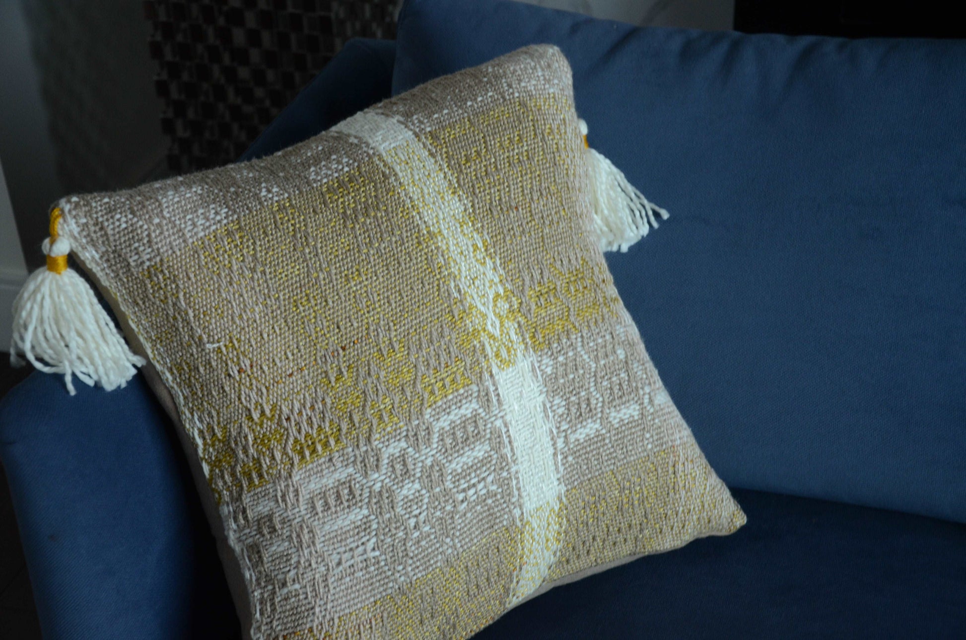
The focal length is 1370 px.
From the viewpoint of this photo, the white tassel at pixel [68, 325] is 99 centimetres away.
Of the spot at pixel [788, 86] and the spot at pixel [145, 282], the lower depth value goes to the spot at pixel [145, 282].
The range from the camera to the spot at pixel [767, 445] is 125 centimetres.
Relative to the camera, the spot at pixel [144, 444] sits at a depth of 103 centimetres.
The 3D distance between the spot at pixel [145, 282] and the white tassel at pixel [68, 325] comes to 7 centimetres.
The spot at pixel [767, 445] and the spot at pixel [144, 444] sit about 56 centimetres from each other.
